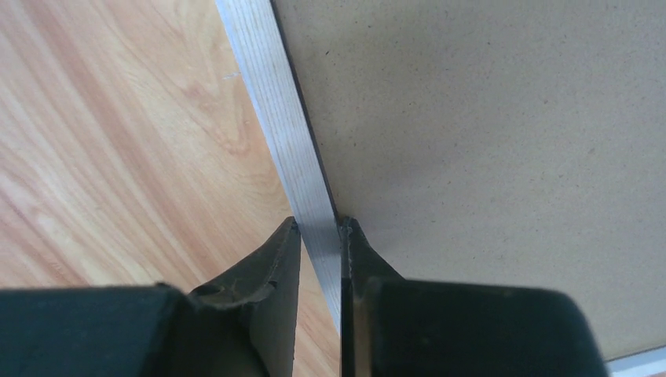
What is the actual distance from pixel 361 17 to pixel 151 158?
0.099 meters

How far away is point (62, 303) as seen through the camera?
0.034 m

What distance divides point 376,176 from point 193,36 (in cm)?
8.9

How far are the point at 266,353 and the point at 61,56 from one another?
0.123 m

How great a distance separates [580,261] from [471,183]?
9.0cm

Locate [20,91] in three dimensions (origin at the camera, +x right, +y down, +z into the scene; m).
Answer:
(-0.111, -0.034, 0.120)

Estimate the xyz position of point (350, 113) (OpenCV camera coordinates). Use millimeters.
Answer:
(8, -29, 135)

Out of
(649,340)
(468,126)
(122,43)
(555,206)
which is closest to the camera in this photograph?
(122,43)

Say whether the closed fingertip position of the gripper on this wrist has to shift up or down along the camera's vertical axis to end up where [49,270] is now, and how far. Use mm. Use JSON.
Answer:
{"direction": "down", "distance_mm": 21}

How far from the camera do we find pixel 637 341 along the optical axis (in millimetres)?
225

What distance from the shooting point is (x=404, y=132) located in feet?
0.459

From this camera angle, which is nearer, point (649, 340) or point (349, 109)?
point (349, 109)

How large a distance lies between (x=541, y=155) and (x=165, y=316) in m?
0.163

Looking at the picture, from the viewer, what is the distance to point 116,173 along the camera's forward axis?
138mm

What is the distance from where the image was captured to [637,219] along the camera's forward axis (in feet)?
0.566

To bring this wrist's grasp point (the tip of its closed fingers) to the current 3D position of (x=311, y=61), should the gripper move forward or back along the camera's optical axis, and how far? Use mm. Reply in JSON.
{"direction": "back", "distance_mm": 25}

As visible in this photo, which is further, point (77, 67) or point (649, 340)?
point (649, 340)

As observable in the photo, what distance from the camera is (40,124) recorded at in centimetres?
12.6

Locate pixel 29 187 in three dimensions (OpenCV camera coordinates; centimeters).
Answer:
(-12.3, 0.0, 13.7)

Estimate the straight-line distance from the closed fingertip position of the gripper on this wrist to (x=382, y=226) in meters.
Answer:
0.034

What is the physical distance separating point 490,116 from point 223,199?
0.393ft

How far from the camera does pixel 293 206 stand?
145mm

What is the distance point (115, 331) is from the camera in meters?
0.032

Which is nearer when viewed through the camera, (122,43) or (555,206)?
(122,43)

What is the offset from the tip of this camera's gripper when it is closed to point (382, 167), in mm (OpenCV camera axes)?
(29, -26, -2)

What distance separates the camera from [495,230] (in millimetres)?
168

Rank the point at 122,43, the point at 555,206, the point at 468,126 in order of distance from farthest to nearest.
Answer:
the point at 555,206, the point at 468,126, the point at 122,43
